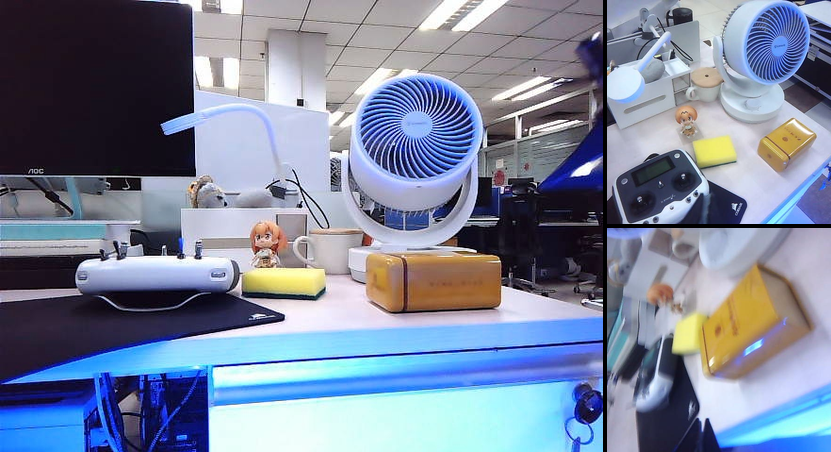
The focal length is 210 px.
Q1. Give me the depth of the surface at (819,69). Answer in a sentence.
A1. The surface at (819,69) is at a depth of 178.1 cm.

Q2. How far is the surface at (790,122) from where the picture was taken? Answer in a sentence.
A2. The surface at (790,122) sits 57.3 cm from the camera.

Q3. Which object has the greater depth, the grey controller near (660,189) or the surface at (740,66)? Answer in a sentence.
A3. Comparing the surface at (740,66) and the grey controller near (660,189), the more distant object is the surface at (740,66).

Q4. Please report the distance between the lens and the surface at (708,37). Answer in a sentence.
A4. The camera sees the surface at (708,37) at a depth of 253.3 cm.

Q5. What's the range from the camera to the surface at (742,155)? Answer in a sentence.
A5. The camera's distance to the surface at (742,155) comes out to 56.5 cm.

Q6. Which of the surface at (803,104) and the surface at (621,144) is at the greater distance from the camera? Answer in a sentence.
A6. Between the surface at (621,144) and the surface at (803,104), the one that lies farther from the camera is the surface at (803,104).

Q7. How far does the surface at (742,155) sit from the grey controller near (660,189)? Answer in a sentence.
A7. In the real scene, the grey controller near (660,189) and the surface at (742,155) are separated by 22.7 cm, point to point.

